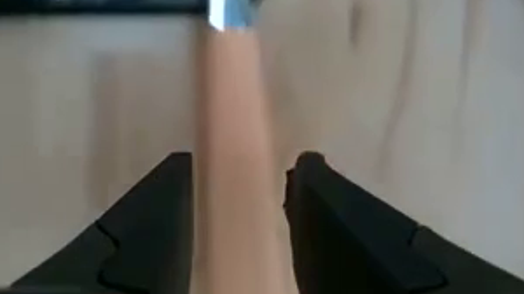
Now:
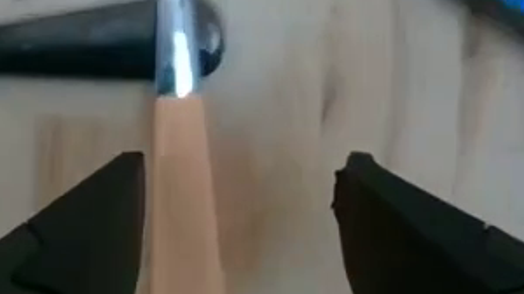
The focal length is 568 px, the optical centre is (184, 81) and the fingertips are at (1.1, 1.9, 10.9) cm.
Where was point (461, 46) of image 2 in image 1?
out of view
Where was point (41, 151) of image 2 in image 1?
[93, 91]
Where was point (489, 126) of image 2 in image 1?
[486, 43]
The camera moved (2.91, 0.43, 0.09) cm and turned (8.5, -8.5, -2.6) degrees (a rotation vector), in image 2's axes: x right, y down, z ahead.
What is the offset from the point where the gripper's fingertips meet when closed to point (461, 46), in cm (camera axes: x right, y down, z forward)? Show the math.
In image 1: out of view, so can't triangulate
Estimated depth ≈ 13.7 cm
Right of the camera = (x - centre x) · depth / focal length = (461 - 184) · 13.7 / 568 = 6.7 cm
Down from the camera = (y - centre y) · depth / focal length = (46 - 81) · 13.7 / 568 = -0.8 cm
From the fingertips = (right, down, depth) - fingertips = (6.7, -0.8, 13.7) - (1.1, 1.9, 10.9) = (5.6, -2.7, 2.8) cm
Between the fingers? no
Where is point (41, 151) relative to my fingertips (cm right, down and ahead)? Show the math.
In image 1: (93, 91)
Lens distortion: small
Corrected for the turn = (93, 91) rotated by (-8.5, 8.5, 2.6) degrees = (175, 173)
Shift in x = 175 - 41 = 134 px
Pixels from centre = 175 - 184 = -9 px
Depth = (focal length · move right - pixels from centre · move ahead) / shift = (568 · 2.91 - (-9) · 0.09) / 134 = (1652.88 - (-0.81)) / 134 = 1653.69 / 134 = 12.3 cm
Right of the camera = (x - centre x) · depth / focal length = (41 - 184) · 12.3 / 568 = -3.1 cm
Down from the camera = (y - centre y) · depth / focal length = (151 - 81) · 12.3 / 568 = 1.5 cm
From the fingertips = (right, down, depth) - fingertips = (-3.1, 1.5, 12.3) - (1.1, 1.9, 10.9) = (-4.2, -0.4, 1.4) cm
Between the fingers? maybe
